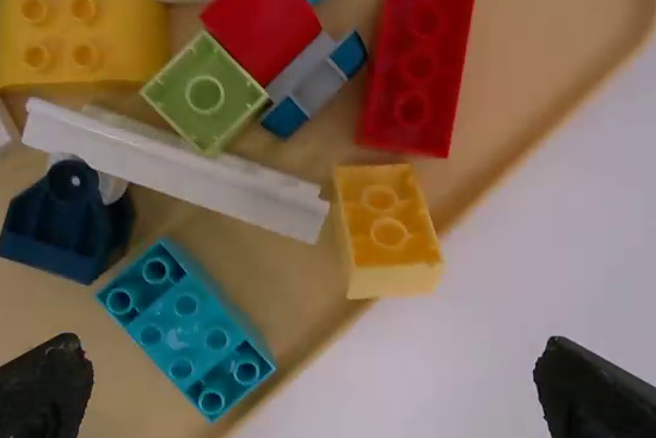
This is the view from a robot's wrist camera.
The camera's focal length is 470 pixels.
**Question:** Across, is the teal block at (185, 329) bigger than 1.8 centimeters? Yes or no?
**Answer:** Yes

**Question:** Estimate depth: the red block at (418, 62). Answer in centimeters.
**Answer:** 17.0 centimeters

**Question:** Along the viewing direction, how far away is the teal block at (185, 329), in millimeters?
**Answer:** 167 millimeters

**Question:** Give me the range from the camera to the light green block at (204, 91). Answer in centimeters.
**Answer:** 16.4 centimeters

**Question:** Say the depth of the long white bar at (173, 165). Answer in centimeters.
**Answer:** 14.3 centimeters

